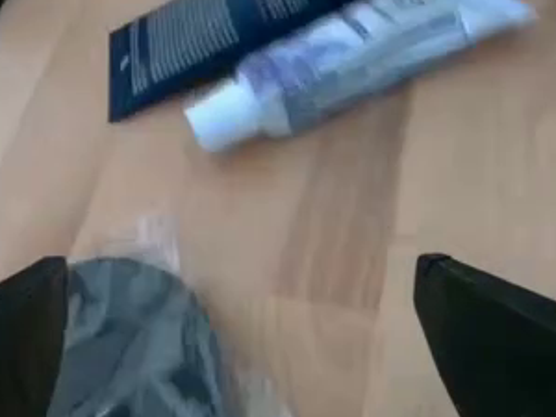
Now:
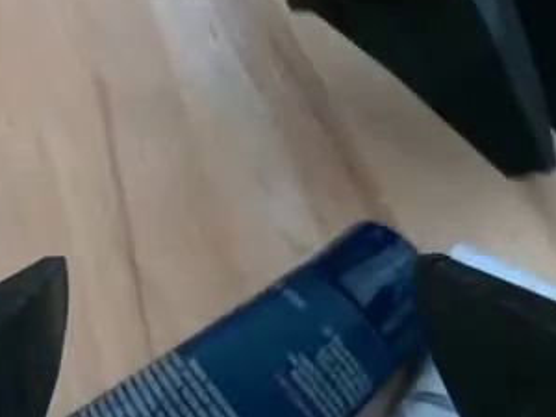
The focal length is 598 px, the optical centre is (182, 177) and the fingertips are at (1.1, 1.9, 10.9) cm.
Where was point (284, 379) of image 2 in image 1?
out of view
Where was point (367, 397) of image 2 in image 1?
[302, 12]
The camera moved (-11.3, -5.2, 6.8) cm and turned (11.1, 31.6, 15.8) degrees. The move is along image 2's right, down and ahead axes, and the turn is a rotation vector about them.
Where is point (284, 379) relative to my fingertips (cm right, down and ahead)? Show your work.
In image 1: out of view, so can't triangulate
Depth ≈ 11.2 cm
Right of the camera = (x - centre x) * depth / focal length = (284 - 182) * 11.2 / 598 = 1.9 cm
Down from the camera = (y - centre y) * depth / focal length = (379 - 177) * 11.2 / 598 = 3.8 cm
From the fingertips = (right, down, depth) - fingertips = (1.9, 3.8, 11.2) - (1.1, 1.9, 10.9) = (0.8, 1.9, 0.3) cm
Would closing now pinch that exact spot? no
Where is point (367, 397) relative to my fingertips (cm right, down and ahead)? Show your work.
In image 1: (302, 12)
Lens distortion: small
Corrected for the turn = (302, 12) rotated by (-11.1, -31.6, -15.8) degrees = (-70, 147)
Shift in x = -70 - 367 = -437 px
Pixels from centre = -70 - 182 = -252 px
Depth = (focal length * move right - pixels from centre * move ahead) / shift = (598 * (-11.3) - (-252) * 6.8) / (-437) = (-6757.4 - (-1713.6)) / (-437) = -5043.8 / (-437) = 11.5 cm
Right of the camera = (x - centre x) * depth / focal length = (367 - 182) * 11.5 / 598 = 3.6 cm
Down from the camera = (y - centre y) * depth / focal length = (397 - 177) * 11.5 / 598 = 4.2 cm
From the fingertips = (right, down, depth) - fingertips = (3.6, 4.2, 11.5) - (1.1, 1.9, 10.9) = (2.5, 2.3, 0.6) cm
Would closing now pinch that exact spot? no
